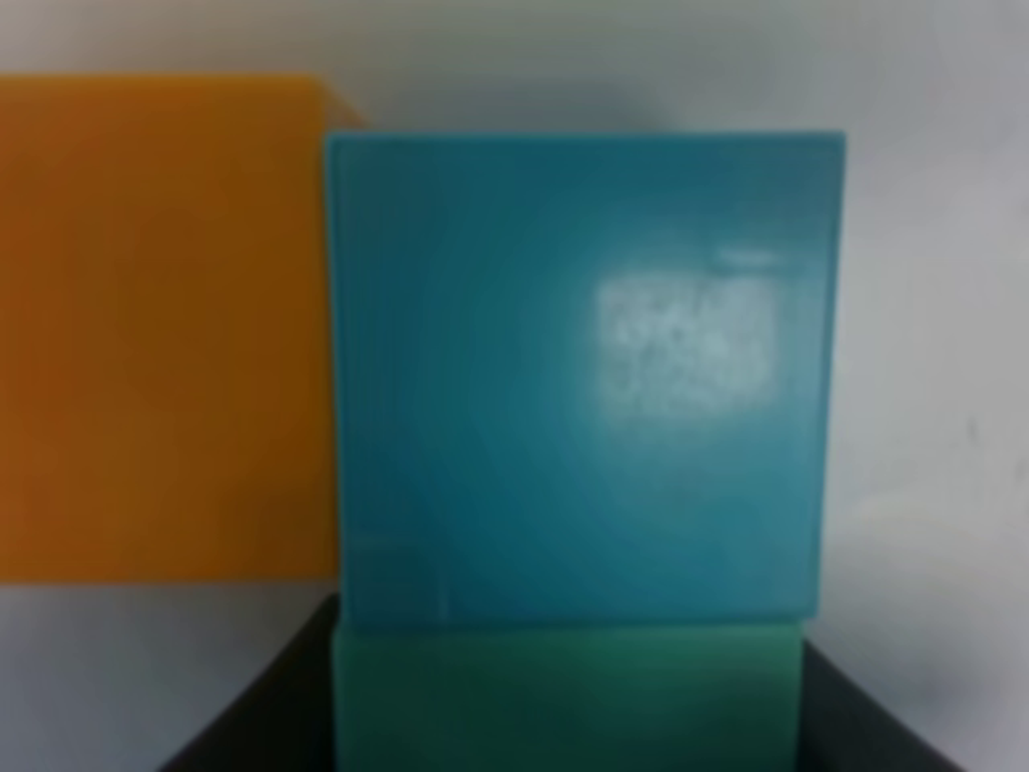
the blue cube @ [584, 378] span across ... 4.1 centimetres
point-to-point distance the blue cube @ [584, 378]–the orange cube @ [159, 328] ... 3.6 centimetres
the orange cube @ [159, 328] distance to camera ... 8.3 centimetres
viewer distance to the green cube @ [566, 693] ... 8.6 centimetres
